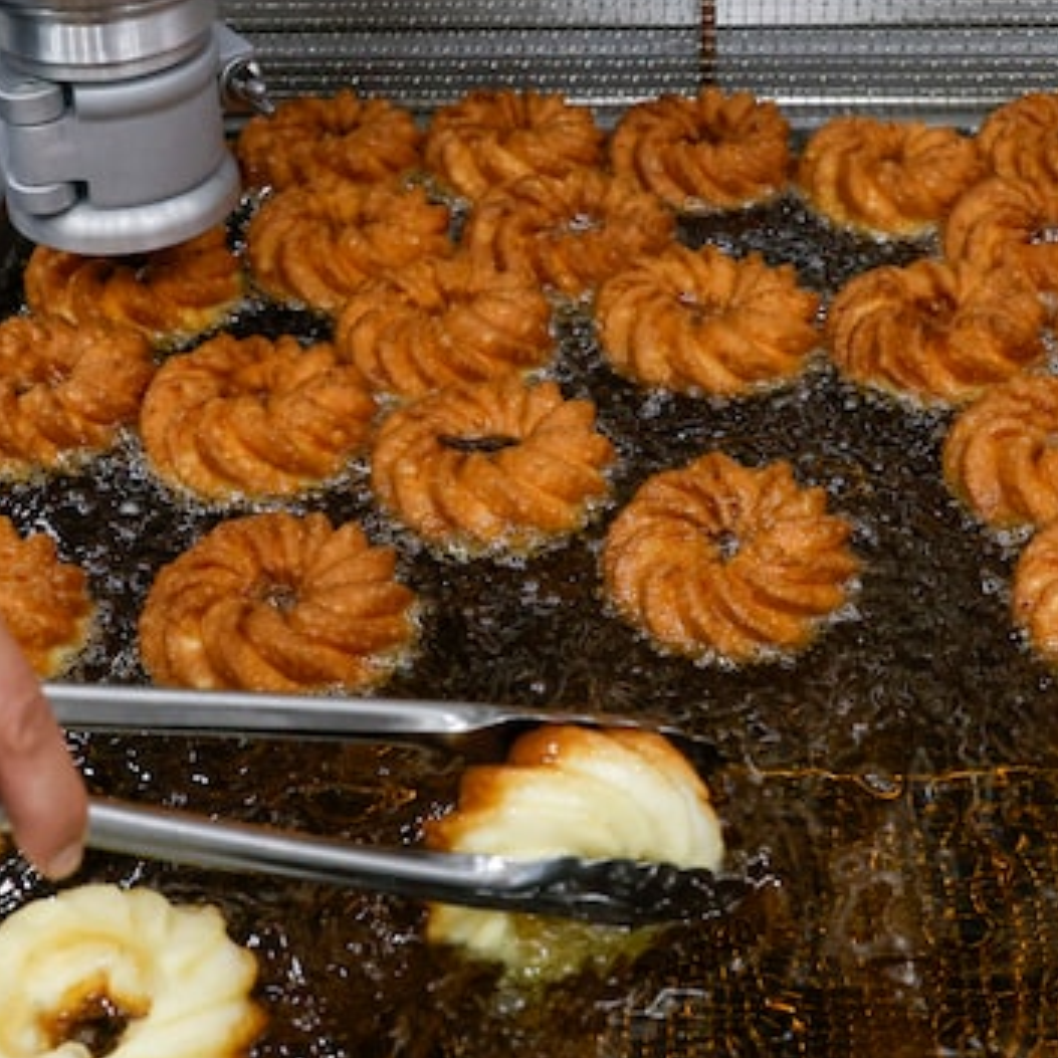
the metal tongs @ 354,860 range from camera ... 67.8 centimeters
